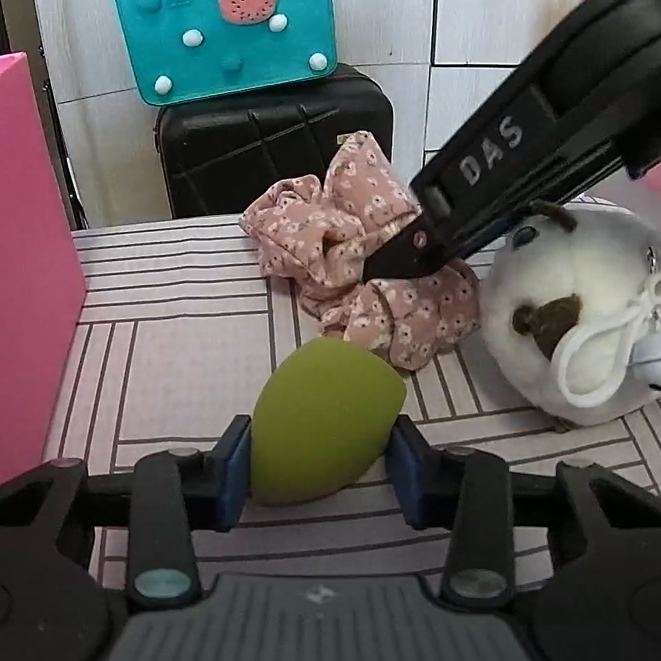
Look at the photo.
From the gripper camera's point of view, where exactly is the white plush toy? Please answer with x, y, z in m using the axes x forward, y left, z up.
[0.138, -0.078, -0.001]
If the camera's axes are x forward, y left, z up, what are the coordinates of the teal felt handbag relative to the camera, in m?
[0.665, 0.125, 0.382]
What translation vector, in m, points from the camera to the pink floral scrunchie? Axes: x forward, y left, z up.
[0.197, -0.012, 0.020]
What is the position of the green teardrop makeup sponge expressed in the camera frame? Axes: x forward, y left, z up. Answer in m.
[0.141, 0.001, -0.033]
